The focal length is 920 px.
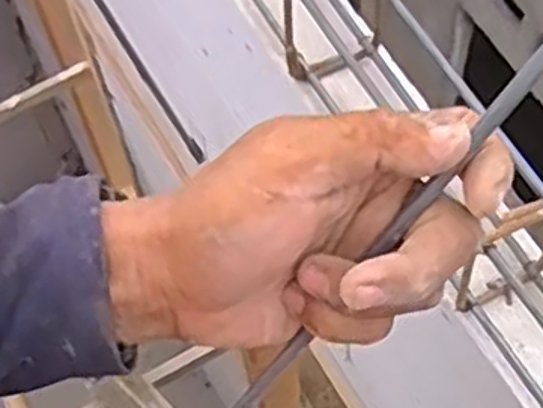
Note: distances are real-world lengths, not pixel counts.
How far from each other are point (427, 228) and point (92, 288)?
123 mm

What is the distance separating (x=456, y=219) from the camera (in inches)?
12.90

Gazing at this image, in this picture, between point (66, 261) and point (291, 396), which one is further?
point (291, 396)

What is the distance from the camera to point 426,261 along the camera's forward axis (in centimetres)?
31.6

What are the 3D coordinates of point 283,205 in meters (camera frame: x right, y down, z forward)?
(0.004, 0.001, 0.311)

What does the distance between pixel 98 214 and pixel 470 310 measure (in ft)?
1.018

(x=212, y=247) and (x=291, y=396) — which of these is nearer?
(x=212, y=247)

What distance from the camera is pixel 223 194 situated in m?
0.316

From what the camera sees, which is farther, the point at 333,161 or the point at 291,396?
the point at 291,396

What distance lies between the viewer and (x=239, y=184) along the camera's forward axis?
12.33 inches

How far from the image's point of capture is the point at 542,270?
1.906 ft

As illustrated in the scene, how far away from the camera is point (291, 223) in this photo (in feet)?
1.034

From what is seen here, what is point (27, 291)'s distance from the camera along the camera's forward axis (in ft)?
1.107

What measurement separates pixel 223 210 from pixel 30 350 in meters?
0.094

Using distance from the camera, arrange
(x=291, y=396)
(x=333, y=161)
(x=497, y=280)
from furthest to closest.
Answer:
(x=291, y=396)
(x=497, y=280)
(x=333, y=161)

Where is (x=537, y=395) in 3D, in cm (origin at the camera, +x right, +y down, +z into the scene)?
(16.5, 11.9, 55.3)

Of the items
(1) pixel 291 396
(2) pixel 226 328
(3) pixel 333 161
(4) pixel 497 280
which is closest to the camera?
(3) pixel 333 161

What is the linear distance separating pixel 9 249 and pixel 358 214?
0.126 m

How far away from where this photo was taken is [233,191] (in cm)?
31.3

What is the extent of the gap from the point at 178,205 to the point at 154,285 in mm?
32

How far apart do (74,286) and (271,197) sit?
0.269 feet

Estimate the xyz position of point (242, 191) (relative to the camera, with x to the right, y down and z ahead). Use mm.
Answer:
(-9, -4, 312)

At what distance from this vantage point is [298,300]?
35.6cm
